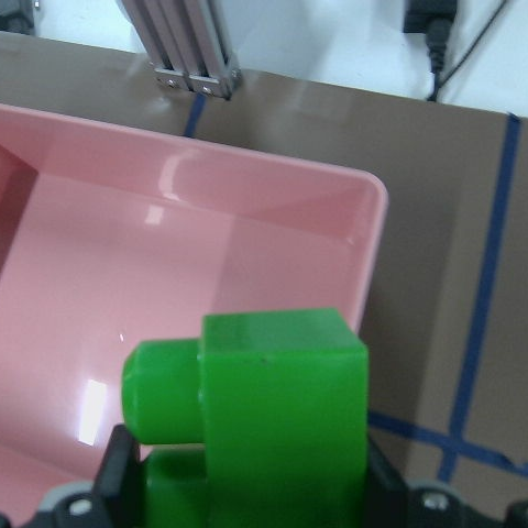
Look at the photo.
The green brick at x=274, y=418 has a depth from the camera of 0.118 m.
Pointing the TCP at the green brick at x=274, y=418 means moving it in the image up.
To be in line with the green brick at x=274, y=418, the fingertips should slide 0.006 m right.
